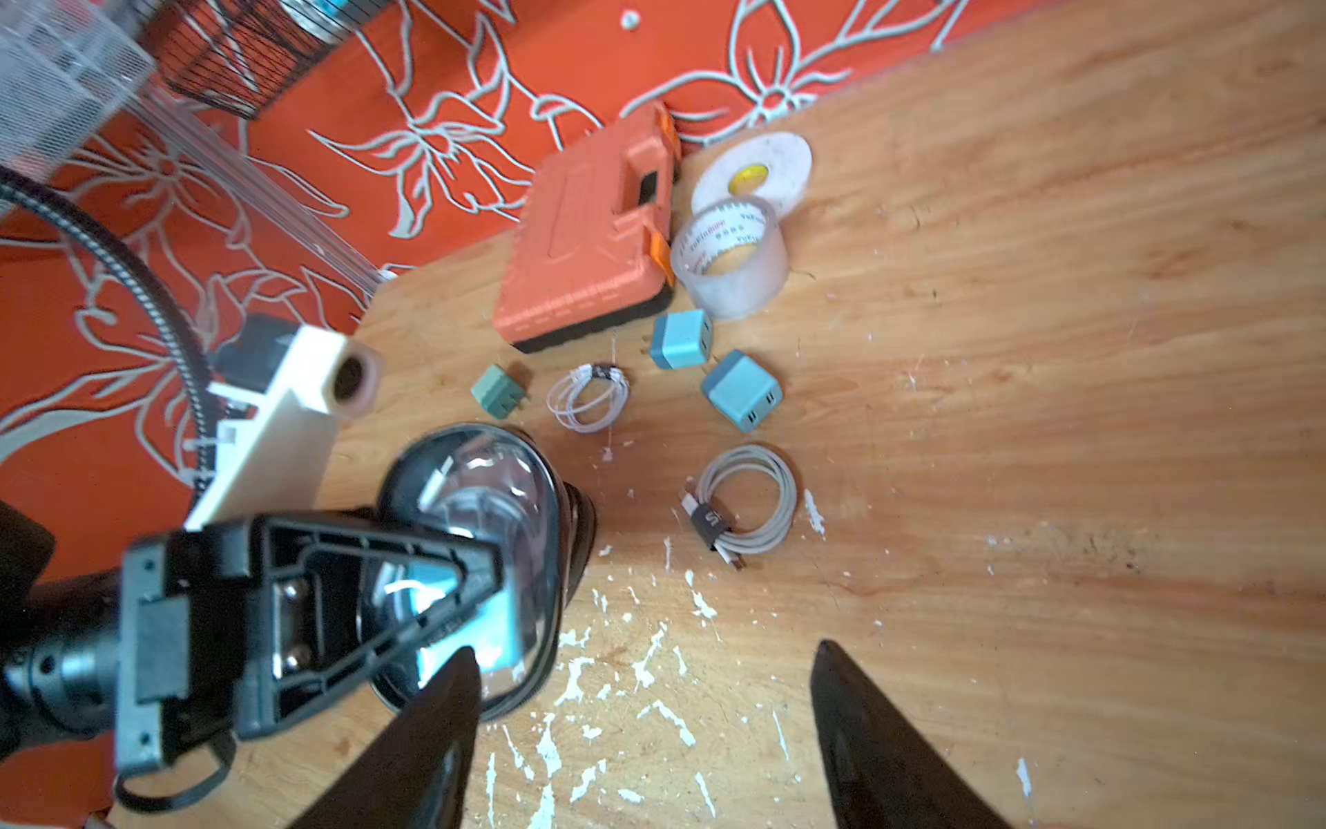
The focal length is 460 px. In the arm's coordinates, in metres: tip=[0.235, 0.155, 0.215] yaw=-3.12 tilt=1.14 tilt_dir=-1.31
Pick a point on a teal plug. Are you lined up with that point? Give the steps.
Teal plug: pixel (487, 639)
Where the gripper would land if lowered straight down: (831, 724)
Error right in the picture: about -0.090 m
Error up in the picture: about 0.019 m
Picture right, in the arm's axes = (cos(yaw), sin(yaw)) = (cos(-3.12), sin(-3.12)) = (-1.000, -0.022)
Picture up, in the arm's axes = (-sin(yaw), cos(yaw)) = (0.022, -1.000)
Move = error right * picture right + error up * picture up = -0.090 * (-1.000, -0.022) + 0.019 * (0.022, -1.000) = (0.090, -0.017) m
Goal = tip + move = (0.235, 0.155) + (0.090, -0.017) = (0.325, 0.138) m
Length of the move = sqrt(0.090^2 + (-0.017)^2) = 0.092 m
Lined up (within 0.02 m)? 0.092 >= 0.02, so no
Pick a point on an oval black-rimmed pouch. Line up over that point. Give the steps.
Oval black-rimmed pouch: pixel (487, 496)
Where the gripper would land if lowered straight down: (831, 724)
Error right in the picture: about -0.092 m
Error up in the picture: about 0.068 m
Picture right, in the arm's axes = (cos(yaw), sin(yaw)) = (cos(-3.12), sin(-3.12)) = (-1.000, -0.022)
Picture up, in the arm's axes = (-sin(yaw), cos(yaw)) = (0.022, -1.000)
Move = error right * picture right + error up * picture up = -0.092 * (-1.000, -0.022) + 0.068 * (0.022, -1.000) = (0.093, -0.066) m
Goal = tip + move = (0.235, 0.155) + (0.093, -0.066) = (0.328, 0.089) m
Length of the move = sqrt(0.093^2 + (-0.066)^2) = 0.114 m
Lined up already (within 0.02 m)? 0.114 >= 0.02, so no
